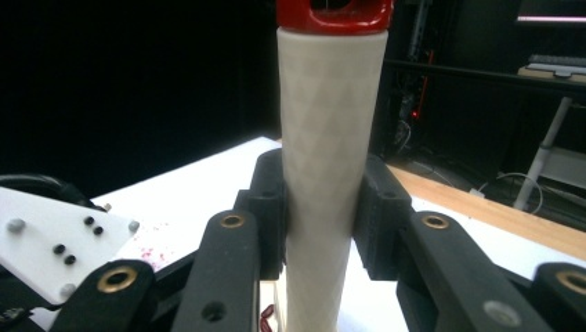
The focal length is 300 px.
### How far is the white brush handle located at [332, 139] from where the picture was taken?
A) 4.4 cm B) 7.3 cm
B) 7.3 cm

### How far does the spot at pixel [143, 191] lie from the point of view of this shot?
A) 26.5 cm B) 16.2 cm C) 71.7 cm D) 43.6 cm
D) 43.6 cm

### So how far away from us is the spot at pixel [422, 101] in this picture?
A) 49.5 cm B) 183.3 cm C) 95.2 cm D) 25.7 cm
B) 183.3 cm

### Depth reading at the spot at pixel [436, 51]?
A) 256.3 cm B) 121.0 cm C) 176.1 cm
C) 176.1 cm

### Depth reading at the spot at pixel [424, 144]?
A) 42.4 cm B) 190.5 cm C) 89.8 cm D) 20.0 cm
B) 190.5 cm

